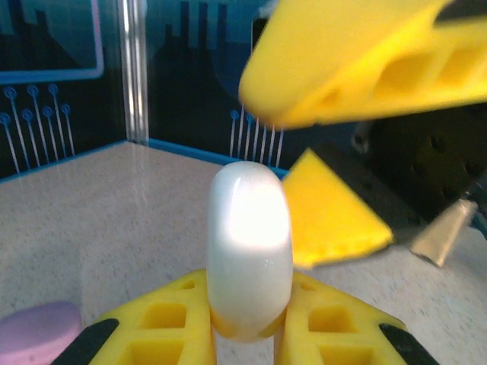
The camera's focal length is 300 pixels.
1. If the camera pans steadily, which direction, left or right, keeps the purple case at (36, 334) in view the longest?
left
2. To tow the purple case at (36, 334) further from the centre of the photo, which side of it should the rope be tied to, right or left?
left
